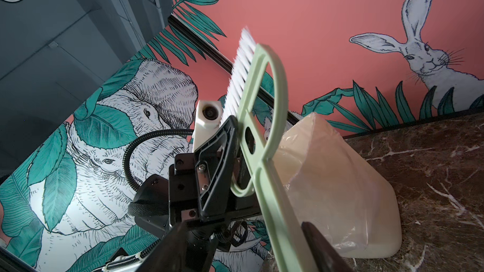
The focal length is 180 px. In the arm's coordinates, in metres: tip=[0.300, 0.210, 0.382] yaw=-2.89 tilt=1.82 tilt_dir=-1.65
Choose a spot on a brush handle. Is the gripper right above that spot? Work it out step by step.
Brush handle: at (279, 224)
Where the gripper would land: below the image
Error right in the image ≈ 0.019 m
Error up in the image ≈ -0.017 m (as if seen from straight overhead; perspective puts the point's pixel above the landing spot)
Image right, in the arm's axes = (cos(yaw), sin(yaw)) = (cos(-2.89), sin(-2.89)) = (-0.969, -0.249)
Image up, in the arm's axes = (-sin(yaw), cos(yaw)) = (0.249, -0.969)
Move = error right * image right + error up * image up = 0.019 * (-0.969, -0.249) + (-0.017) * (0.249, -0.969) = (-0.023, 0.012) m
Goal = tip + move = (0.300, 0.210) + (-0.023, 0.012) = (0.277, 0.222) m
Length of the move = sqrt((-0.023)^2 + 0.012^2) = 0.026 m
Lined up (within 0.02 m)? 0.026 >= 0.02, so no
